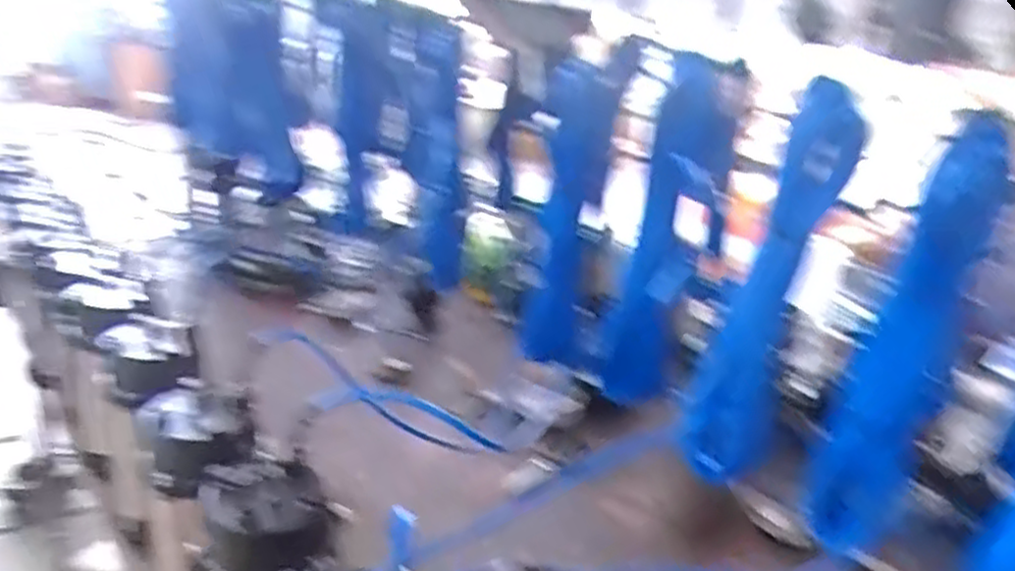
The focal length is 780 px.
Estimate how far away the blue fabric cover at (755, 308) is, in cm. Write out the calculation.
Endpoints: (836, 81), (708, 481)
Actual size ≈ 36.2 cm
Apparent size = √((836 - 708)² + (481 - 81)²) = 420 px
Distance = focal length × actual size / apparent size = 780 × 36.2 / 420 = 67.2 cm
